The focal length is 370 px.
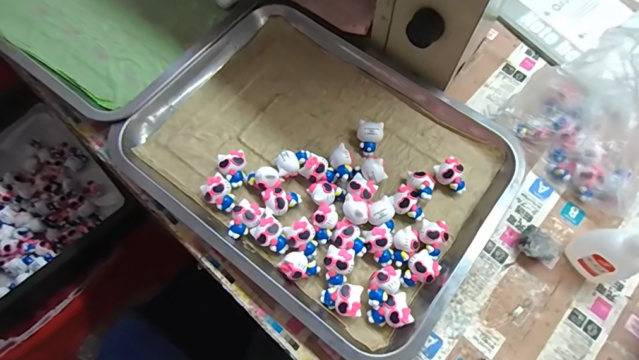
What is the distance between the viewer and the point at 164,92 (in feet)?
1.276

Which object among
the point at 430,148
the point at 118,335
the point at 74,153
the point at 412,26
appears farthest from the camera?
the point at 74,153

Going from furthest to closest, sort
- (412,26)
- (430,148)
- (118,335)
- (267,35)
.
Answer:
(118,335), (267,35), (430,148), (412,26)

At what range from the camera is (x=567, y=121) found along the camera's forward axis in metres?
0.361

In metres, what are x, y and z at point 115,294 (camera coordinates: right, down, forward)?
(-0.336, 0.190, 0.621)

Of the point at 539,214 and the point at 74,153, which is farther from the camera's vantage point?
the point at 74,153

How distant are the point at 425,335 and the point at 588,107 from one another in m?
0.252

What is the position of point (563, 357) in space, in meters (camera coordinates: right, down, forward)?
(0.208, 0.151, 0.301)

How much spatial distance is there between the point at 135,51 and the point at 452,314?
43.1cm

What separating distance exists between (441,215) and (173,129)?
282 millimetres

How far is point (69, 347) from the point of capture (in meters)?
0.599

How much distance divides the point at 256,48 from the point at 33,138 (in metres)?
0.486

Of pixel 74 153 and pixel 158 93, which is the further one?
pixel 74 153

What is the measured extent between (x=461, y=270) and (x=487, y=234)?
0.137 ft

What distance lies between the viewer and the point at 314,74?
1.326 ft

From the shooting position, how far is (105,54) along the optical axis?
0.423 metres

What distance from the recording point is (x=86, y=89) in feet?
1.296

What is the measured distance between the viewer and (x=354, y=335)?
11.83 inches

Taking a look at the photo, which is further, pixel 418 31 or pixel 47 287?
pixel 47 287

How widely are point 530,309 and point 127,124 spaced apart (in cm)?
41.7

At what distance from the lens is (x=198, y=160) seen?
372 millimetres

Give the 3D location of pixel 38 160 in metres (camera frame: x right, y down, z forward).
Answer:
(-0.466, -0.032, 0.632)

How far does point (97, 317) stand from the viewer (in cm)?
61.5
